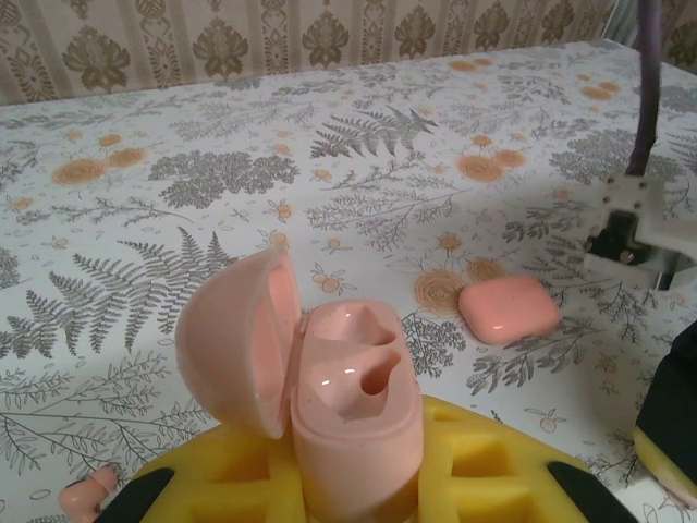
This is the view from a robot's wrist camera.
<question>If a list named the coral-pink rounded block at pixel (506, 309) as the compact one and the lid as the bulky one, would the list contain an error?</question>
<answer>yes</answer>
<question>Which side edge of the image is the coral-pink rounded block at pixel (506, 309) not nearer to than the lid, left or right?</question>
<answer>left</answer>
<question>In the camera's image, would moving the coral-pink rounded block at pixel (506, 309) straight to the right head it toward the lid?</question>
<answer>no</answer>
<question>Pulled directly away from the camera, would the lid lead the way ahead of the coral-pink rounded block at pixel (506, 309)?</question>
<answer>no</answer>
<question>First claim: the lid is nearer the camera than the coral-pink rounded block at pixel (506, 309). Second claim: the coral-pink rounded block at pixel (506, 309) is nearer the camera than the lid. Which is false, the second claim or the first claim?</question>
<answer>the second claim</answer>
